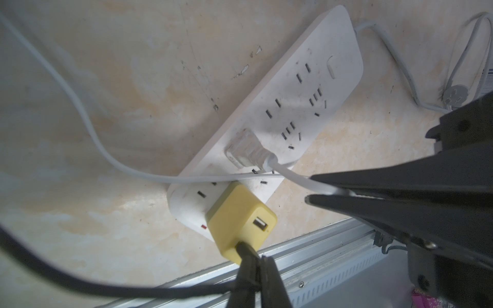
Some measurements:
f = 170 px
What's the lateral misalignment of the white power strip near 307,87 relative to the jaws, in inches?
2.1 to the right
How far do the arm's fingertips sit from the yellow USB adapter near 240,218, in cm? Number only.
2.9
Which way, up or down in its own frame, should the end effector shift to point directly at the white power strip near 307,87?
up
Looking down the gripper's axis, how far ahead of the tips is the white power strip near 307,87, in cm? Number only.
10.9
